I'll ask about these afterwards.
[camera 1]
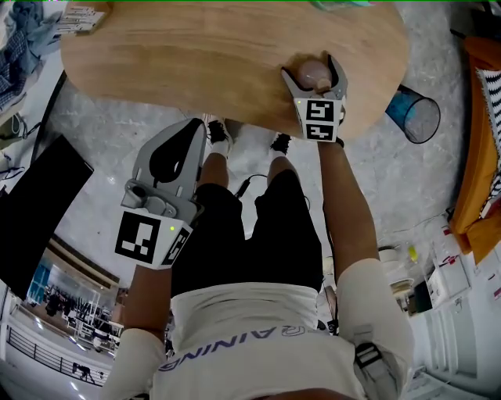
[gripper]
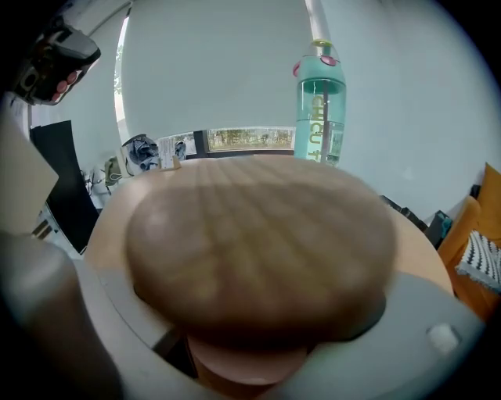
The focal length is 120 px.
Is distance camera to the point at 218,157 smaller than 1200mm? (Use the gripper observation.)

Yep

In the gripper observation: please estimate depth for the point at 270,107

676mm

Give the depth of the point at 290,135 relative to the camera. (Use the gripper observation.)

975mm

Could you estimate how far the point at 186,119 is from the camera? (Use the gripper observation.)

718mm

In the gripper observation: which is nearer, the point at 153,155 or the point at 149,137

The point at 153,155

